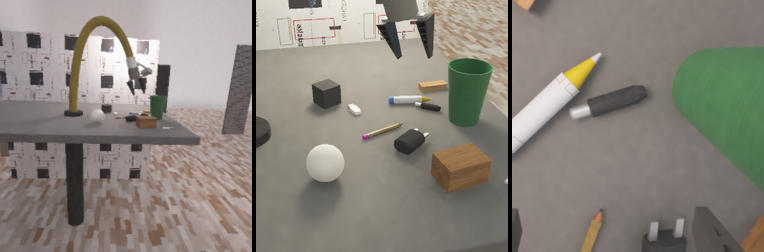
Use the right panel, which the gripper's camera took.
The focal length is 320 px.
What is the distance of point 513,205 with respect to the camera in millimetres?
225

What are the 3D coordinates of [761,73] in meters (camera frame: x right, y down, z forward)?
(0.055, -0.024, 0.152)

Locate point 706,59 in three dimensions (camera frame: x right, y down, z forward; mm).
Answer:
(43, -42, 207)

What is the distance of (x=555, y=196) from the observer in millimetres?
233

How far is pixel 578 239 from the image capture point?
0.252 metres

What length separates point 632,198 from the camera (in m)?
0.256

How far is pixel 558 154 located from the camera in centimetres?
22.4

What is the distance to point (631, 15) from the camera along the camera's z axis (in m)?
0.210

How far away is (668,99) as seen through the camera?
0.239 meters

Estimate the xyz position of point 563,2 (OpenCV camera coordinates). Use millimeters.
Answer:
(-46, -75, 193)

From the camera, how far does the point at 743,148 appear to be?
150mm

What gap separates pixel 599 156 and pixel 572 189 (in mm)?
33

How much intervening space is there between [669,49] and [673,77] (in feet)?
0.066

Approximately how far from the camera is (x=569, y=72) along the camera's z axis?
19.7 cm
